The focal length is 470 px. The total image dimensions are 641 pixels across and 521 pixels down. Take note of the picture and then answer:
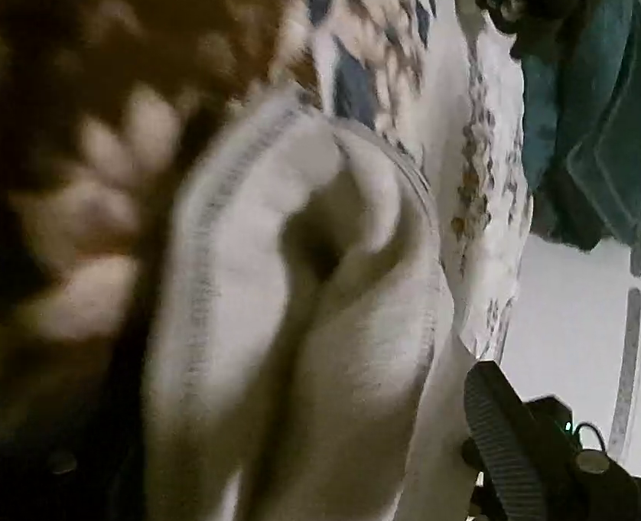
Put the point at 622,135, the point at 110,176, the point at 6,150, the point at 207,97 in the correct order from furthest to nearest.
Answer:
the point at 622,135, the point at 207,97, the point at 110,176, the point at 6,150

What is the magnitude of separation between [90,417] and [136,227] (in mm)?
48

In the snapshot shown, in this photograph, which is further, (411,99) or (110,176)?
(411,99)

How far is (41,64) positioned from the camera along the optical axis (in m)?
0.079

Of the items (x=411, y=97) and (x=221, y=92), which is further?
(x=411, y=97)

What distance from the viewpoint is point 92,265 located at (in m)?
0.098

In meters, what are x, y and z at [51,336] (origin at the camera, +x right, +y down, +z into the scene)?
(-0.059, 0.017, 0.090)

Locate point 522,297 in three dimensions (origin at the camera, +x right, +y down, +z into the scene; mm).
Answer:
(497, 96, 1087)

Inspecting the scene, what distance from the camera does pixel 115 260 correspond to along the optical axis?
10.3 centimetres

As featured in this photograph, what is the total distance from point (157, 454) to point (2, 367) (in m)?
0.039

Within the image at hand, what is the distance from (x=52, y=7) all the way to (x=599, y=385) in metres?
1.190

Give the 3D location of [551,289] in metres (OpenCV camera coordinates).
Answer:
(0.575, 0.077, 1.077)

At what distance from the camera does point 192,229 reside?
4.05 inches

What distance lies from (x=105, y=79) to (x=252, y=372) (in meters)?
0.077

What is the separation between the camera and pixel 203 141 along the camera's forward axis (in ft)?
0.409

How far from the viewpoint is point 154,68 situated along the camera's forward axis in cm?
10.5

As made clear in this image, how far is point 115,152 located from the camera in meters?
0.099

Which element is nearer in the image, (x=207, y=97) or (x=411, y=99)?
(x=207, y=97)

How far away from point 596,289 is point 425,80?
1007 millimetres

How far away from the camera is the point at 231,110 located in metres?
0.133

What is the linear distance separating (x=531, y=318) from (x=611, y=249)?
0.306m

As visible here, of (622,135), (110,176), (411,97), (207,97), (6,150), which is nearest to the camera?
(6,150)

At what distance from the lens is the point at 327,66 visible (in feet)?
0.584
